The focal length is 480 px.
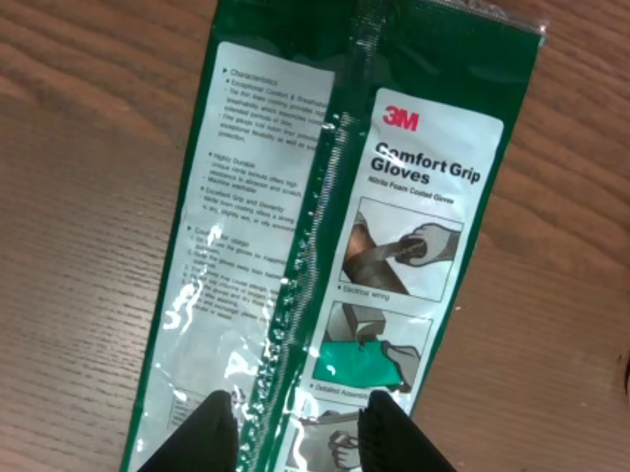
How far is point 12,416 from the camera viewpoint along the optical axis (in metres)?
0.230

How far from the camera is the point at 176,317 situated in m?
0.218

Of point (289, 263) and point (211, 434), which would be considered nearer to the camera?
point (211, 434)

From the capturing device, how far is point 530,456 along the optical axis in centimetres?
26.9

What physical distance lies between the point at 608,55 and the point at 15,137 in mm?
272

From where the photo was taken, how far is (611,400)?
26.7cm

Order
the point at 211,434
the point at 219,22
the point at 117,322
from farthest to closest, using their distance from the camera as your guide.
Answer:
the point at 117,322 → the point at 219,22 → the point at 211,434

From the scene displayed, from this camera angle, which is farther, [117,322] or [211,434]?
[117,322]

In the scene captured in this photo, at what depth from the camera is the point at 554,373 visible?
260 millimetres

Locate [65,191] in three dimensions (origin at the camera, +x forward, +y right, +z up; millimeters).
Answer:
(211, -113, 20)

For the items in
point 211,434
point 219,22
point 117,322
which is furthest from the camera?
point 117,322

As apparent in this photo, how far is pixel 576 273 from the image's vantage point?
0.816 ft

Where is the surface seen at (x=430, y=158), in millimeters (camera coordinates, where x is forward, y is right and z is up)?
(212, 50, 34)

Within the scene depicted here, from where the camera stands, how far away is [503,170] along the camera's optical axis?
234mm

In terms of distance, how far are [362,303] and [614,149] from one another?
0.475ft

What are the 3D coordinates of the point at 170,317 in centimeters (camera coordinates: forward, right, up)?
(21.8, -6.7, -3.8)

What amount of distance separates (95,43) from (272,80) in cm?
7.7

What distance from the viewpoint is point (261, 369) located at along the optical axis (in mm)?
219

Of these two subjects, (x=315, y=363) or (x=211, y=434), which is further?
(x=315, y=363)

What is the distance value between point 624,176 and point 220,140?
0.197 meters

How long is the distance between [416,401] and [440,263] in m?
0.072

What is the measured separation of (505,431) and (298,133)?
197 millimetres

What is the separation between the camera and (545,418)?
26.5 centimetres
